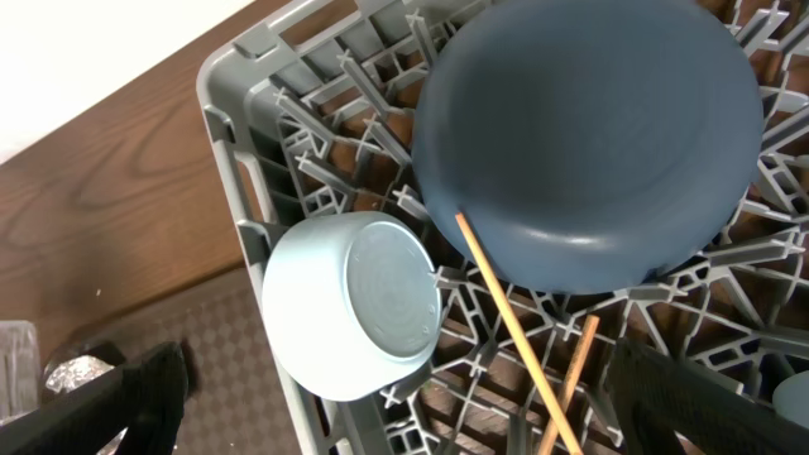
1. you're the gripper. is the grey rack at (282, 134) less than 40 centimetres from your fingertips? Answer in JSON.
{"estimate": true}
